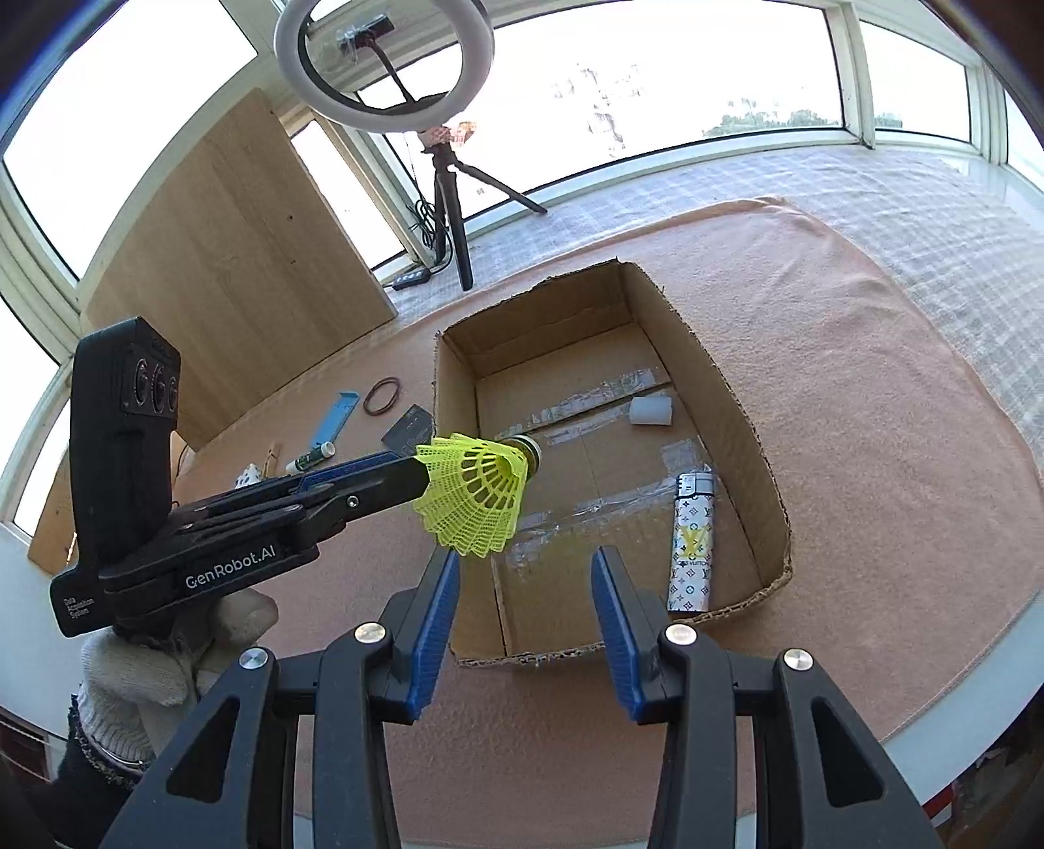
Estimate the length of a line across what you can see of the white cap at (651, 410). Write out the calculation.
True span ≈ 3.1 cm
Opposite edges: (628, 410), (673, 411)
Span in pixels = √((673 − 628)² + (411 − 410)²) = 45 px
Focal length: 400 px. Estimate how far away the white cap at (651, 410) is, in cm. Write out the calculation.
Distance = focal length × true span / span in pixels = 400 × 3.1 / 45 = 27.6 cm
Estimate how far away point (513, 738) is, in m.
0.197
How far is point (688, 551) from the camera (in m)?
0.204
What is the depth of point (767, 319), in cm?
28.2
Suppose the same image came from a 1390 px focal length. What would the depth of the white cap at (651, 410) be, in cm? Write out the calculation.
Distance = focal length × true span / span in pixels = 1390 × 3.1 / 45 = 95.8 cm
